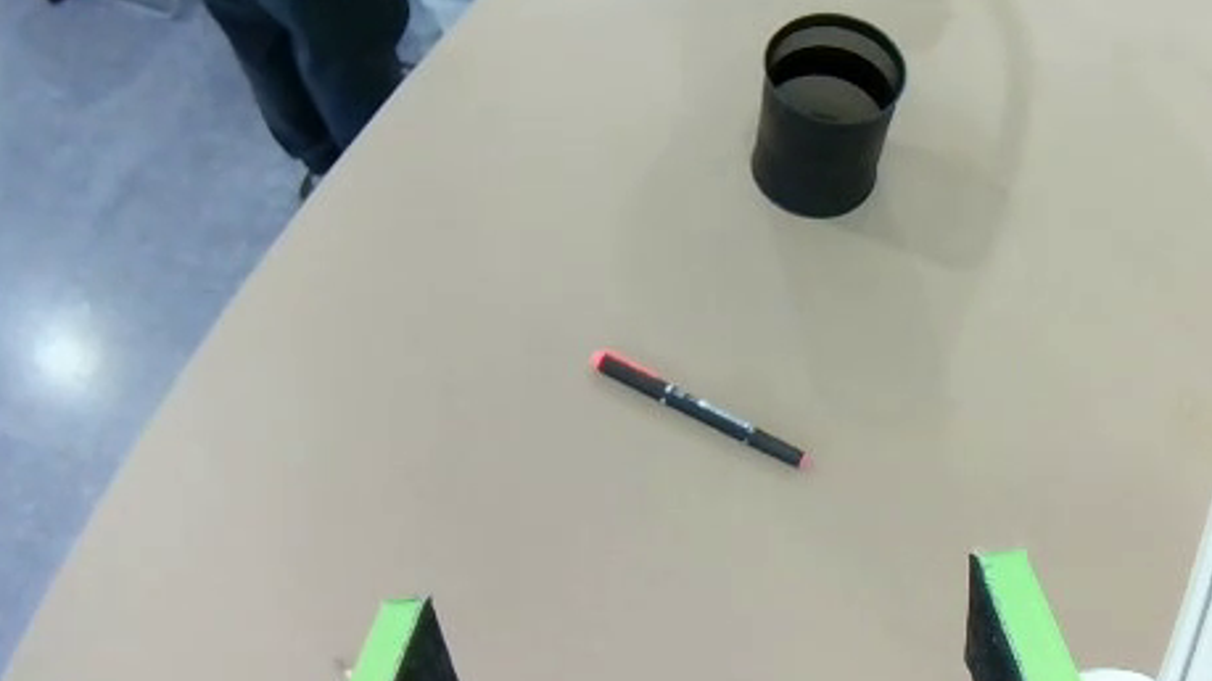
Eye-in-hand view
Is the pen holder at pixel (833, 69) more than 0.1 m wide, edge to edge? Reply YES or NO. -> NO.
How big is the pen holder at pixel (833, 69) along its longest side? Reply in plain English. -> 0.124 m.
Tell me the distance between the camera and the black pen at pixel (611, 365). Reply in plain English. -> Somewhere near 0.547 m.
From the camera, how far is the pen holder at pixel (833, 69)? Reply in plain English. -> Roughly 0.568 m.
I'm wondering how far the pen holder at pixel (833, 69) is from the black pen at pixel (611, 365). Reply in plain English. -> They're about 0.224 m apart.
